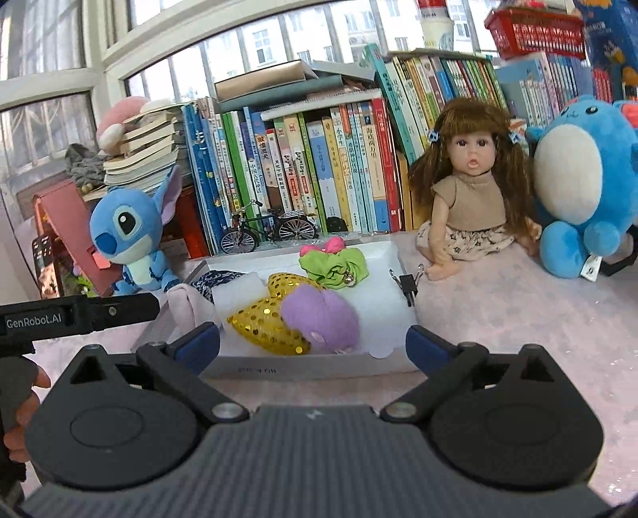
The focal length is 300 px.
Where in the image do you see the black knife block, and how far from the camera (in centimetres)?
The camera can't see the black knife block from here.
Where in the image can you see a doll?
(470, 192)
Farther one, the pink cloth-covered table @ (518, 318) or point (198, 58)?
Point (198, 58).
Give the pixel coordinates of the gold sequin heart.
(268, 322)
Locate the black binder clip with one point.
(406, 285)
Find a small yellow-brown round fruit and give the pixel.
This image doesn't seem to have a small yellow-brown round fruit in it.
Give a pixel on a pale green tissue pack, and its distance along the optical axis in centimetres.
I don't see a pale green tissue pack.
